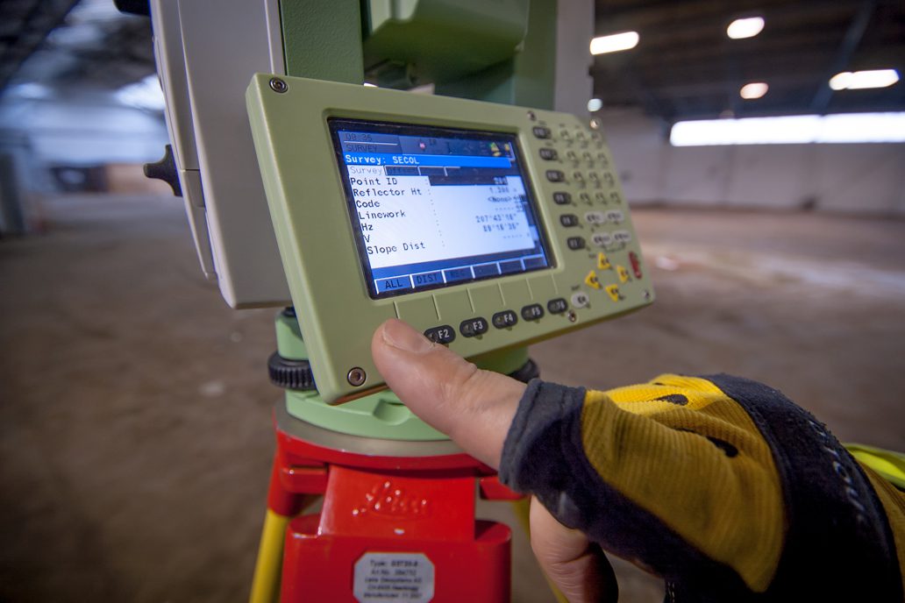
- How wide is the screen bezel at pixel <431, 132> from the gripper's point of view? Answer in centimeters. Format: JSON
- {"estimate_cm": 9.0}
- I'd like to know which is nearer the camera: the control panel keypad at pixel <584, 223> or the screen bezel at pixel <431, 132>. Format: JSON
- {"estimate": "screen bezel"}
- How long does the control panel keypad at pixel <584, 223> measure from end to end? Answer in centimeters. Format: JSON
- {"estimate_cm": 8.8}
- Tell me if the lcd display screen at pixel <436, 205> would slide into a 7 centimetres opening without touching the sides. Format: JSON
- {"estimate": false}
